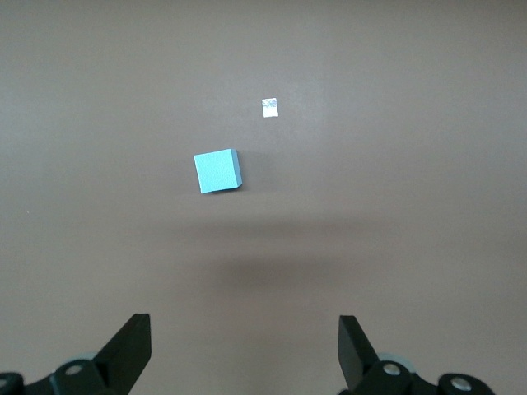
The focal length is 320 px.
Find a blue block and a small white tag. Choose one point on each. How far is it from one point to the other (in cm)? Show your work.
Blue block: at (218, 168), depth ~ 49.4 cm
Small white tag: at (269, 106), depth ~ 52.6 cm
Gap across the image ~ 13.2 cm
Depth gap = 52.6 - 49.4 = 3.2 cm
Straight-line distance = sqrt(gap across the image**2 + depth gap**2) = sqrt(13.2**2 + 3.2**2) = 13.6 cm
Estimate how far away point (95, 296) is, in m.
0.593
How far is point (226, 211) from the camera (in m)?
0.557
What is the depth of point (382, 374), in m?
0.101
